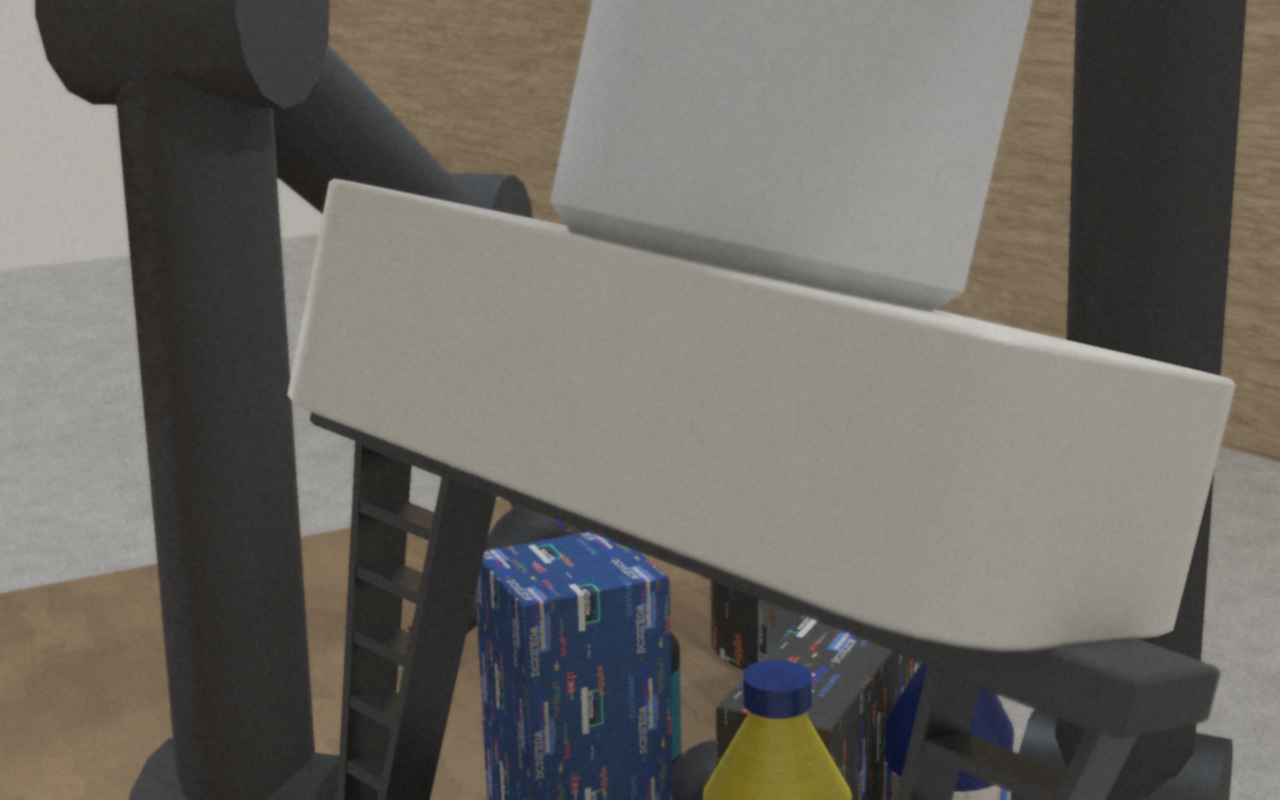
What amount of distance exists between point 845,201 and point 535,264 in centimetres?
3.4

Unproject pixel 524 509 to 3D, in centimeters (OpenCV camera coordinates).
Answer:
(-7.8, 7.4, 115.9)

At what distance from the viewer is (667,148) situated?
0.588ft

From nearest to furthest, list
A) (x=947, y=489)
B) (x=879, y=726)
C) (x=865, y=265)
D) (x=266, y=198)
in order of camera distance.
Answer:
(x=947, y=489), (x=865, y=265), (x=266, y=198), (x=879, y=726)

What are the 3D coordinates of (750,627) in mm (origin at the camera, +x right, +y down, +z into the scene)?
(74, 153, 1153)

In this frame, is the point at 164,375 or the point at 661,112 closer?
the point at 661,112

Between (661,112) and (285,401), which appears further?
(285,401)

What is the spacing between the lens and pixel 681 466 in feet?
0.558

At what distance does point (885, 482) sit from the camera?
15.5 centimetres

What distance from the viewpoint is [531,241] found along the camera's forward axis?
0.609 ft

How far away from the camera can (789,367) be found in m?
0.162

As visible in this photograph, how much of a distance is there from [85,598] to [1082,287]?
959 mm

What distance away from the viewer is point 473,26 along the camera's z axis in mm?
5024

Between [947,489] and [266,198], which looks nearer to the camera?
[947,489]

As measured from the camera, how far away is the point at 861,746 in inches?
32.88

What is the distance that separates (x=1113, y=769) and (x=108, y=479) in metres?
3.335

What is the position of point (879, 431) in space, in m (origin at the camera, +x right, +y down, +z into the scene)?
(0.022, 0.003, 0.156)

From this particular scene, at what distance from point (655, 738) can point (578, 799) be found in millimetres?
47

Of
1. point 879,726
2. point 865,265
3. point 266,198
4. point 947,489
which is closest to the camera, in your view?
point 947,489

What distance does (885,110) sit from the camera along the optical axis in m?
0.177

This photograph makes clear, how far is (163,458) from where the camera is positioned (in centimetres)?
71.4

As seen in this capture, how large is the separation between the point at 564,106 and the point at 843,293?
466.1 centimetres

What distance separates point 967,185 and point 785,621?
32.63 inches
